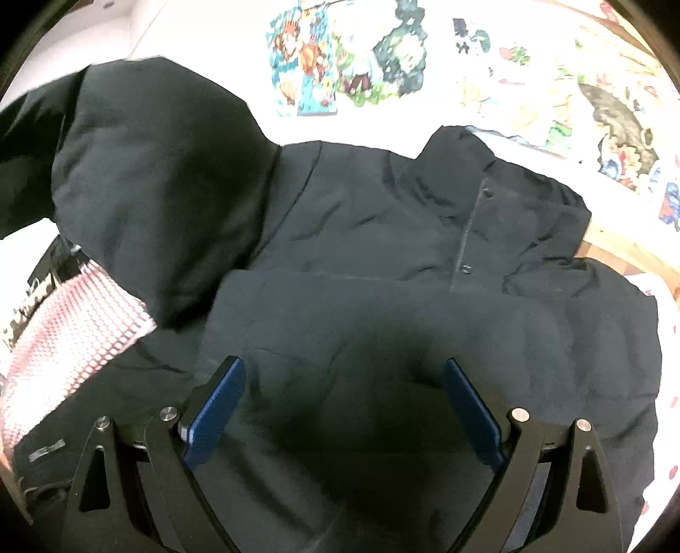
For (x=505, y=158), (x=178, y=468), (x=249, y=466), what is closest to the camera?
(x=178, y=468)

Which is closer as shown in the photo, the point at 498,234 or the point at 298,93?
the point at 498,234

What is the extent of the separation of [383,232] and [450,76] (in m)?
0.46

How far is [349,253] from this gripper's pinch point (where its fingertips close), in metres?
0.14

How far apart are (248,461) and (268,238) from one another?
0.666ft

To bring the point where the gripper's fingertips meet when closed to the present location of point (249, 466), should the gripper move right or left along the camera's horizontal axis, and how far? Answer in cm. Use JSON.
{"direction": "left", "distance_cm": 6.8}

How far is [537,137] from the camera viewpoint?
0.36 m

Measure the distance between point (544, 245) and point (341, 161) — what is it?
0.27 meters

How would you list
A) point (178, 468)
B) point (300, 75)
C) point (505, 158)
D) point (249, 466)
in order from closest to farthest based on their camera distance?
point (178, 468), point (249, 466), point (505, 158), point (300, 75)

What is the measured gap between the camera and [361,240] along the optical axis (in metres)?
0.26

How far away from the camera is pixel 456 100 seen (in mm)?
421

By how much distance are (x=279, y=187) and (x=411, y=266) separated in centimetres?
16.6

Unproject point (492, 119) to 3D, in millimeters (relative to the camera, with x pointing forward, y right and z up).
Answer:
(403, 321, 358)

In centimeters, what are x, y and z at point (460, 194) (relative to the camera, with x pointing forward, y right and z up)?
(26.5, 13.6, 10.7)

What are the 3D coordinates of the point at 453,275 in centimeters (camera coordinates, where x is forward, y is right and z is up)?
(24.8, 11.2, 1.3)

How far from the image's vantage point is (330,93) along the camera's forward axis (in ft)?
1.87

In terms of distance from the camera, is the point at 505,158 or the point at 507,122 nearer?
the point at 507,122

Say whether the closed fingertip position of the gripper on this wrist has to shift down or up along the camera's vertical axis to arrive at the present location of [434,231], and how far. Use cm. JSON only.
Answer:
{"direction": "up", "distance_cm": 9.4}

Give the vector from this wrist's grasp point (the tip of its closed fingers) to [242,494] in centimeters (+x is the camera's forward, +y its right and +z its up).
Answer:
(0.2, -7.1, -10.7)

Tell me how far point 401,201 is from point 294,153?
144 millimetres

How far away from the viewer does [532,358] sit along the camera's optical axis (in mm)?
177

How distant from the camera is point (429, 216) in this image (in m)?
0.26

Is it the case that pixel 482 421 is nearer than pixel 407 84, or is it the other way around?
pixel 482 421

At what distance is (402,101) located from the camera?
491mm

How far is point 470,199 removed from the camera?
0.26m

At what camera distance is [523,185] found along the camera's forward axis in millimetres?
255

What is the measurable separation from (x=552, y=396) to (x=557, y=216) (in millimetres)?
213
